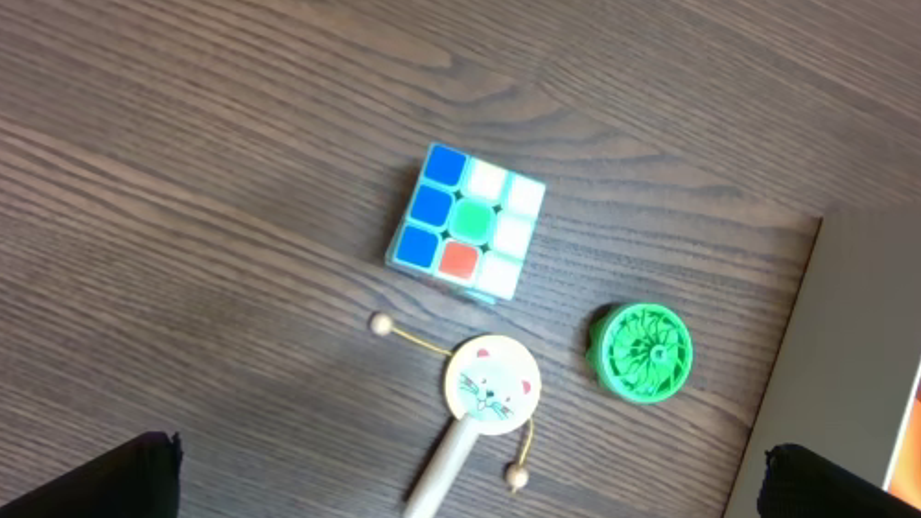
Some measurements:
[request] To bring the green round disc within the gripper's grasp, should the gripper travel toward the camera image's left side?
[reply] No
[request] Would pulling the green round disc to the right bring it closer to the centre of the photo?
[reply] No
